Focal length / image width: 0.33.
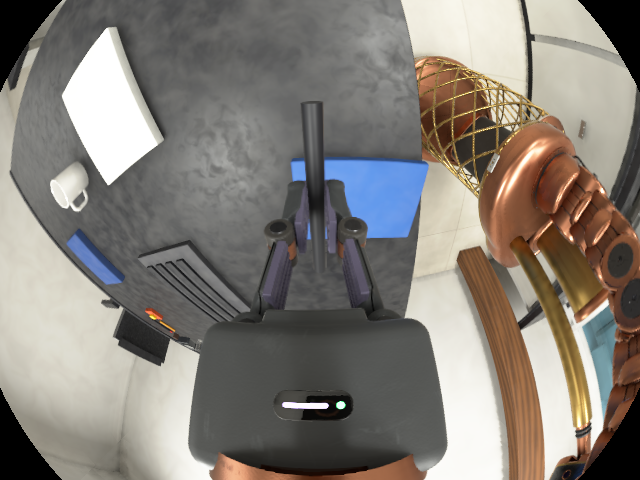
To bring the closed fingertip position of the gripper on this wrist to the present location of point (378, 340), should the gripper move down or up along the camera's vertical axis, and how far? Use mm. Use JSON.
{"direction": "down", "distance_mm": 48}

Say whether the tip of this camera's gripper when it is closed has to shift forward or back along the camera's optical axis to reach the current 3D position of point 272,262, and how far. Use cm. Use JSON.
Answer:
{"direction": "back", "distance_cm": 4.6}

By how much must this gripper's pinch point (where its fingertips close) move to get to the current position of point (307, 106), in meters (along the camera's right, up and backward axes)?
(-0.004, 0.046, 0.042)

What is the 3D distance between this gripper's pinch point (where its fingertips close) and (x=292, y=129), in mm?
230

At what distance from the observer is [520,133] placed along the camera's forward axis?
260 mm

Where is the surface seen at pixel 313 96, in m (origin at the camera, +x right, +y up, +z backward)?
(-0.010, 0.212, -0.264)

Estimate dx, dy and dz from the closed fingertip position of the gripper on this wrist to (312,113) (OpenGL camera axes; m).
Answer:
(-0.002, 0.043, 0.040)

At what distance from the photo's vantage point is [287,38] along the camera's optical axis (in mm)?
197

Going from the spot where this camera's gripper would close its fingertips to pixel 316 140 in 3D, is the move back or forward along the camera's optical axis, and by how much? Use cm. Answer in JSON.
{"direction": "back", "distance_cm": 2.9}

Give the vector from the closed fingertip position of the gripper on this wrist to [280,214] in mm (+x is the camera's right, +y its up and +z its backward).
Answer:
(-78, 31, -290)

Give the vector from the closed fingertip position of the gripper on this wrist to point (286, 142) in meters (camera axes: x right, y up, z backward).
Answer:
(-0.052, 0.137, -0.183)

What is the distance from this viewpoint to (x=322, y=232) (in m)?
0.157

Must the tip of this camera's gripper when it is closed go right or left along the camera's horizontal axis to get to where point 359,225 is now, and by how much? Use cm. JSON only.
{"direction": "right", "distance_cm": 2.1}

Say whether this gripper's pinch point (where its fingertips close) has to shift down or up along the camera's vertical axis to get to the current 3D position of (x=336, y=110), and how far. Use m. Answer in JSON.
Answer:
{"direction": "up", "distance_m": 0.175}

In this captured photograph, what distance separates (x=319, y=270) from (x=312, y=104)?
0.446 feet

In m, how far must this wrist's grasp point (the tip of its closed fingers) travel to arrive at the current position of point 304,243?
0.030

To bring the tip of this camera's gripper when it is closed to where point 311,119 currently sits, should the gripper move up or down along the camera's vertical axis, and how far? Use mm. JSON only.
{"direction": "up", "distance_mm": 41}

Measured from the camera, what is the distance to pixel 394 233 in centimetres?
43.9
